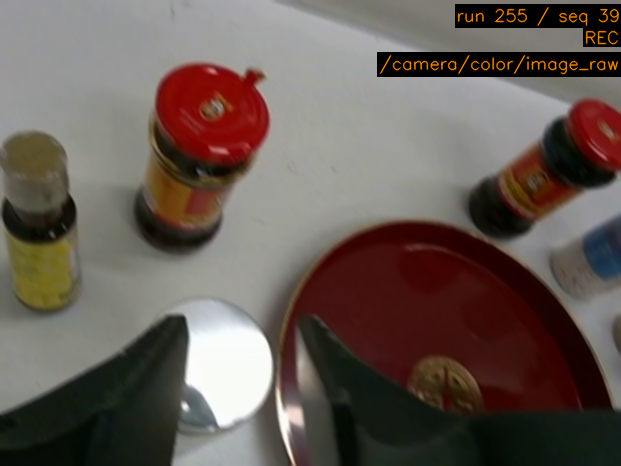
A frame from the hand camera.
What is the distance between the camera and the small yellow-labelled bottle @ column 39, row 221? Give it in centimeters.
24.8

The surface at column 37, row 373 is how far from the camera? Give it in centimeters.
31.4

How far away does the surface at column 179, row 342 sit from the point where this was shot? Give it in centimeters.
13.0

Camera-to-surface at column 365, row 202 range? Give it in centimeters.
48.8

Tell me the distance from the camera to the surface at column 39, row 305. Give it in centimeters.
31.5

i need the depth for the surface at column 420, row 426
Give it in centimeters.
7.1

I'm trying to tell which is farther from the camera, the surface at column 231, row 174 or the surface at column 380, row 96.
surface at column 380, row 96

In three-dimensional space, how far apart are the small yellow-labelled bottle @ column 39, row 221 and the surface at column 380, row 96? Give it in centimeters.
40.0

